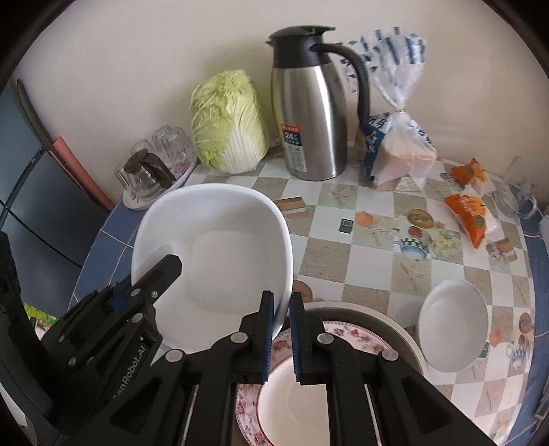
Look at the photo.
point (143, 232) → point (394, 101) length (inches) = 13.1
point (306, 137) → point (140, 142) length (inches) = 20.5
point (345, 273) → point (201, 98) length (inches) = 14.2
